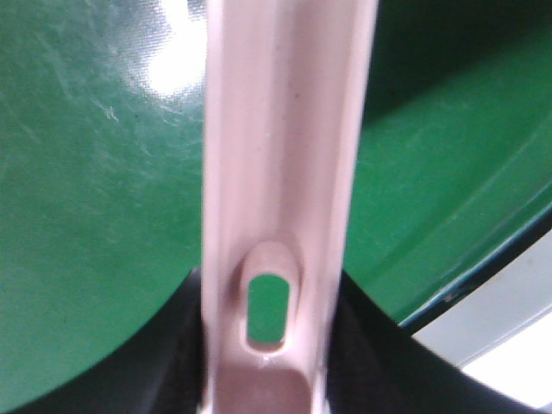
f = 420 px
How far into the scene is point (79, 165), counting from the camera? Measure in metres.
0.196 metres.
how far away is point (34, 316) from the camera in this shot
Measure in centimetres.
27.1 centimetres.
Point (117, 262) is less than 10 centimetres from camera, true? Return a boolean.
False
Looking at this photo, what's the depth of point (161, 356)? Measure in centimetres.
7.5 centimetres.
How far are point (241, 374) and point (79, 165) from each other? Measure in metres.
0.134 metres.
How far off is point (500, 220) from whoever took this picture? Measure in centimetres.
19.7 centimetres.
